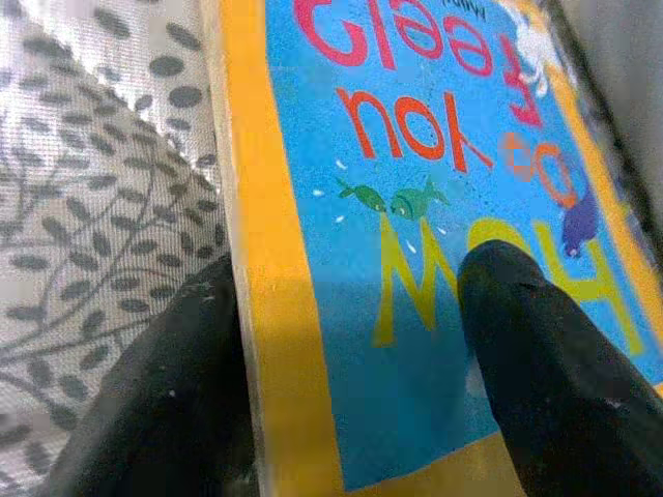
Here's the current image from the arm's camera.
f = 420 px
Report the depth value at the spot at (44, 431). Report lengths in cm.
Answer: 6.8 centimeters
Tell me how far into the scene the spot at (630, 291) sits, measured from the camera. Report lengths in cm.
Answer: 15.0 centimeters
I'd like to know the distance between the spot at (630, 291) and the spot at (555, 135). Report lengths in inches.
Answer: 2.5 inches
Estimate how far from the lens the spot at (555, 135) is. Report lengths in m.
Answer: 0.159 meters
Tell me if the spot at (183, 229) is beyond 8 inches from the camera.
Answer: No
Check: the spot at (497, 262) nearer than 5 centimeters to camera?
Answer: No
